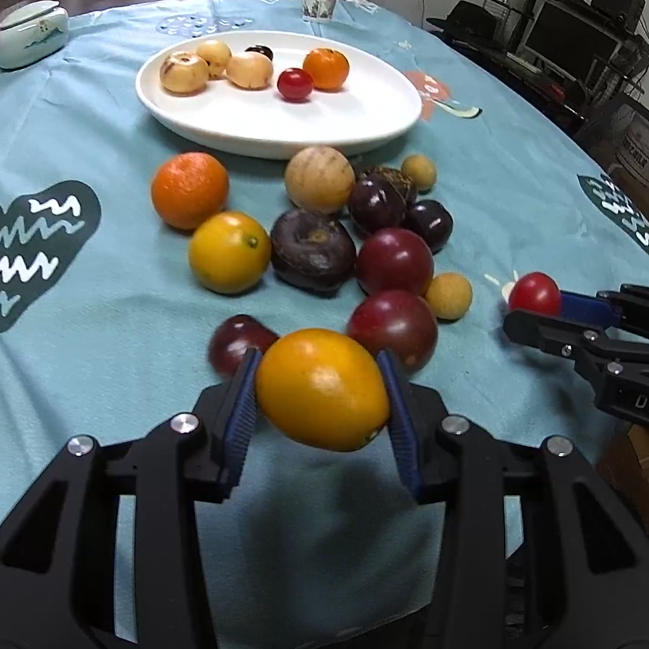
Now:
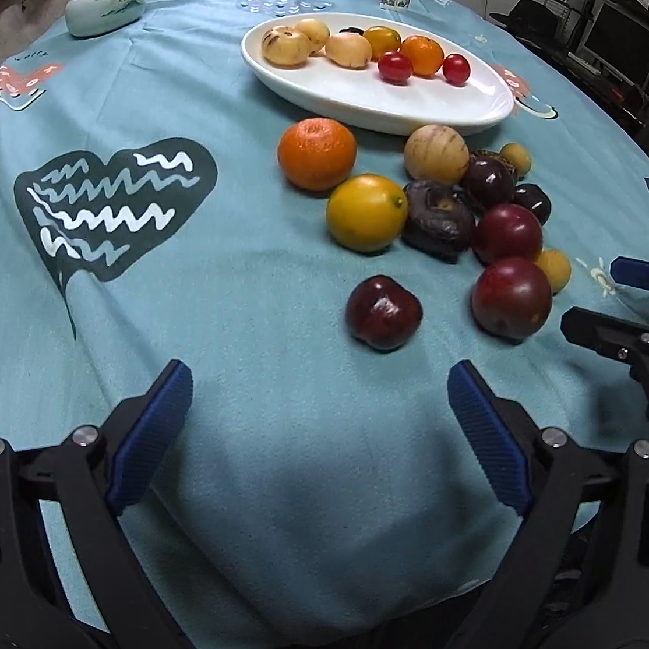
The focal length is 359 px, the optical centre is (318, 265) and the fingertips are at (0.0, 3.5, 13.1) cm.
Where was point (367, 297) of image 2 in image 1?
[226, 342]
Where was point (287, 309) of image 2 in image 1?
[153, 356]
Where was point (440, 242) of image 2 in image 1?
[309, 278]
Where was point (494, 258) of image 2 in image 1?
[376, 290]
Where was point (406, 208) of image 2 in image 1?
[266, 246]
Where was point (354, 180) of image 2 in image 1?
[214, 220]
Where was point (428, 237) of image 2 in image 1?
[297, 273]
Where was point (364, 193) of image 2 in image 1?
[217, 235]
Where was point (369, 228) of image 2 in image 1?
[223, 271]
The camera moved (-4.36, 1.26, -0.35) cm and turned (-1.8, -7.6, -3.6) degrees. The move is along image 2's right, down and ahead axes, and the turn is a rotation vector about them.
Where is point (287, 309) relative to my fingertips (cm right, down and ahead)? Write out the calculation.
In image 1: (153, 356)
Lens distortion: too large to triangulate
Estimated depth ≈ 15.8 cm
Right of the camera = (x - centre x) · depth / focal length = (287 - 318) · 15.8 / 359 = -1.4 cm
Down from the camera = (y - centre y) · depth / focal length = (309 - 265) · 15.8 / 359 = 1.9 cm
From the fingertips = (right, down, depth) - fingertips = (-1.4, 1.9, 15.8) - (0.0, 3.5, 13.1) = (-1.4, -1.6, 2.7) cm
Would the fingertips close on that exact spot? no
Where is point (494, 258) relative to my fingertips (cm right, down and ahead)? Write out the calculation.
In image 1: (376, 290)
Lens distortion: too large to triangulate
Estimated depth ≈ 17.4 cm
Right of the camera ≈ 9.4 cm
Down from the camera ≈ -0.3 cm
From the fingertips = (right, down, depth) - fingertips = (9.4, -0.3, 17.4) - (0.0, 3.5, 13.1) = (9.4, -3.8, 4.3) cm
Would the fingertips close on that exact spot? no
